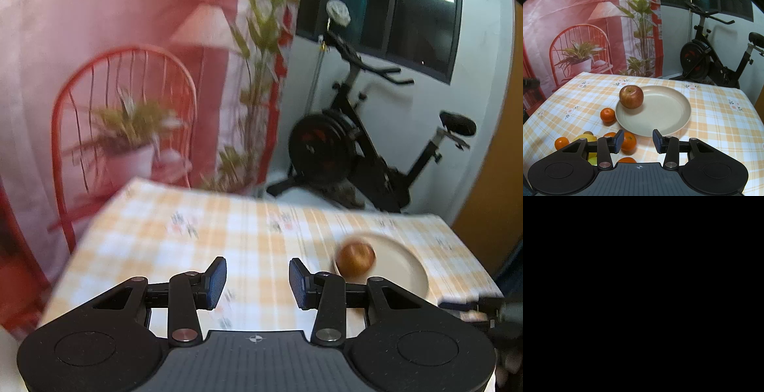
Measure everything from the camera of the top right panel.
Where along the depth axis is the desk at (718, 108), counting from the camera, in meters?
roughly 0.284 meters
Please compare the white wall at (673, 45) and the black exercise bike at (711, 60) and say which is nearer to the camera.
the black exercise bike
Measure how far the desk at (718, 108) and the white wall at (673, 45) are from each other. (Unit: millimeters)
roughly 1280 millimeters
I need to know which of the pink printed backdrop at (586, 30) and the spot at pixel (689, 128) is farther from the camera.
the pink printed backdrop at (586, 30)
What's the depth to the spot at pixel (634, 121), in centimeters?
roughly 28.1 centimeters
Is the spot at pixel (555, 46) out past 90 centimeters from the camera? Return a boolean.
false
